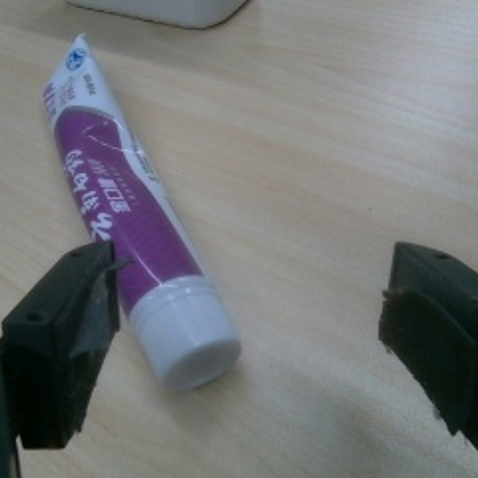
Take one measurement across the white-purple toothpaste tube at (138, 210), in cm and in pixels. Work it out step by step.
True size ≈ 3.1 cm
Opposite edges: (91, 234), (166, 197)
Size in the image = √((166 − 91)² + (234 − 197)²) = 84 px
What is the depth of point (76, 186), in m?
0.16
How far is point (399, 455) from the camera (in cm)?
12.2
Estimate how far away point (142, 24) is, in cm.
28.4
